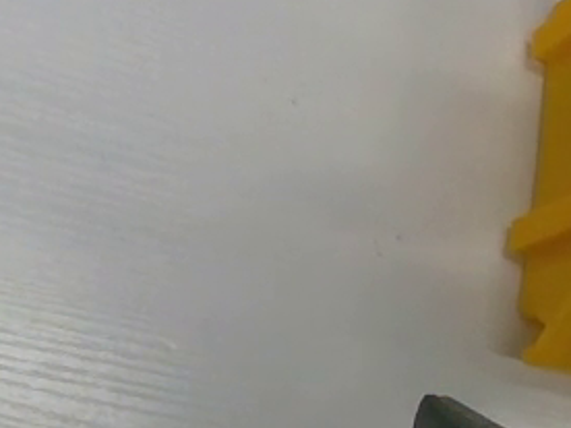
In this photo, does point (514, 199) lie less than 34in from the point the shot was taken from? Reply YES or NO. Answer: YES
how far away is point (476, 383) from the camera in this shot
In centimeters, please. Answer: Its depth is about 36.2cm.
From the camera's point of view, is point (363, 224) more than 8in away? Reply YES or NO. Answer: YES
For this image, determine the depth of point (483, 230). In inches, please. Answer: Estimated at 15.1in.
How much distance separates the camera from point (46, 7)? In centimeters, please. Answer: Approximately 34.5cm.
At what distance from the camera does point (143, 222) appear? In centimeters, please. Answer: Roughly 33.3cm from the viewpoint.
